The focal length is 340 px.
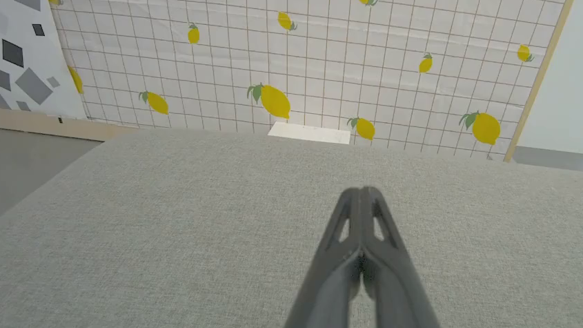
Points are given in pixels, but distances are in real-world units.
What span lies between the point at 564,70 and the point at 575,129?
0.21 metres

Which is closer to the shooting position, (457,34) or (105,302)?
(105,302)

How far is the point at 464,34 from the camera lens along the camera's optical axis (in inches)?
29.88

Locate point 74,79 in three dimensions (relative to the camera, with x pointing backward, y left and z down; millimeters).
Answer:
(-1041, 598, -235)

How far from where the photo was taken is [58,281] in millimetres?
257

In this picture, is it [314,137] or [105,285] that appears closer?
[105,285]

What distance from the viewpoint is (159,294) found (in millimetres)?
241

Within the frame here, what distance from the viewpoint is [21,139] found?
1165mm

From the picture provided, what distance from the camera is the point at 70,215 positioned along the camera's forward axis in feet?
1.06

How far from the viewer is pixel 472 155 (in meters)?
0.89

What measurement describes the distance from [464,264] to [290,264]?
0.14 m

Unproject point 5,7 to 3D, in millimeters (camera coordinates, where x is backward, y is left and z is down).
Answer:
(-963, 729, -399)

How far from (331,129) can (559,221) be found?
69.6 cm

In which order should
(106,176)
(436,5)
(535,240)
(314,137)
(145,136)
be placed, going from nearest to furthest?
(535,240) < (106,176) < (145,136) < (436,5) < (314,137)

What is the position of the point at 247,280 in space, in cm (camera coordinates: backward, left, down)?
(-24.6, 3.1, 8.3)

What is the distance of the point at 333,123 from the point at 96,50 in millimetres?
656

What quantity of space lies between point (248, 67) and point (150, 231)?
694 mm

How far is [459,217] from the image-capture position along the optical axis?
0.980ft

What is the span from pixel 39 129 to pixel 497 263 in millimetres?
1323

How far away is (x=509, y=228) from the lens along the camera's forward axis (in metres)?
0.28

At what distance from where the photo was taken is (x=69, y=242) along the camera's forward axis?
292 millimetres

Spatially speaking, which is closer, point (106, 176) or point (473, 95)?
point (106, 176)

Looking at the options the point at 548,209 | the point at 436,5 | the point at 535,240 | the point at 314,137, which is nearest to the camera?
the point at 535,240
